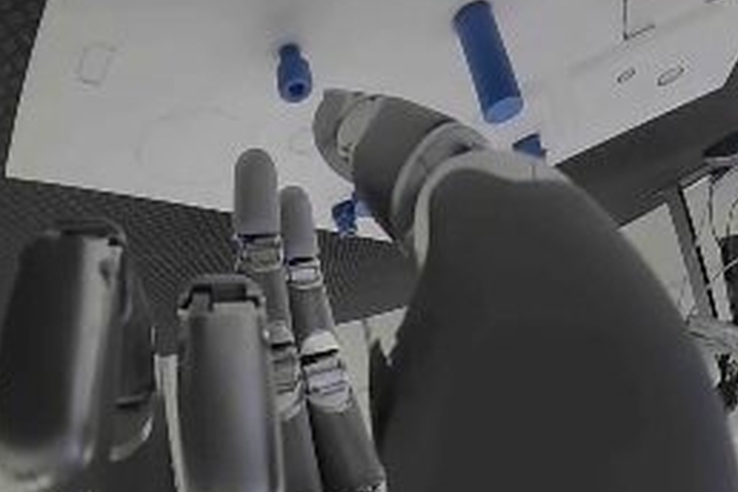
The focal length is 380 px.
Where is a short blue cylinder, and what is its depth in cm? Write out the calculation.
Pixel: (496, 87)
Edges: (469, 6), (506, 117)
Size in pixels = √((506 − 469)² + (117 − 6)²) = 117 px
Physical size ≈ 4.3 cm
Distance = focal length × physical size / size in pixels = 380 × 4.3 / 117 = 14.0 cm
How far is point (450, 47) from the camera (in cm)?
17.3
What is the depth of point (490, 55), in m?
0.135
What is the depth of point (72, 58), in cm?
10.5
